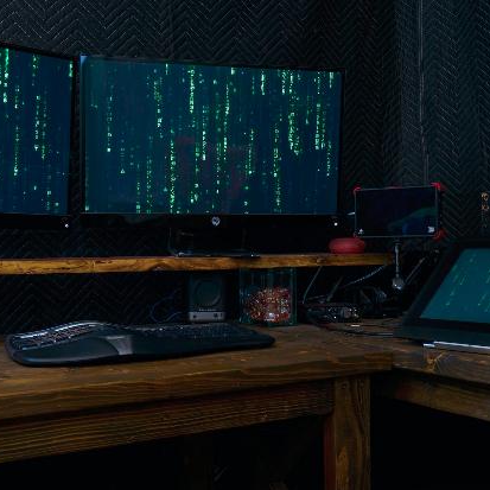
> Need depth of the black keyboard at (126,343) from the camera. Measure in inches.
About 65.0 inches
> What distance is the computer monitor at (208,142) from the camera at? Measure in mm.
About 2105 millimetres
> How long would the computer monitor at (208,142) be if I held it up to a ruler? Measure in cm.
About 53.8 centimetres
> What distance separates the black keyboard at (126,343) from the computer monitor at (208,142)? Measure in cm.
About 61.7 centimetres
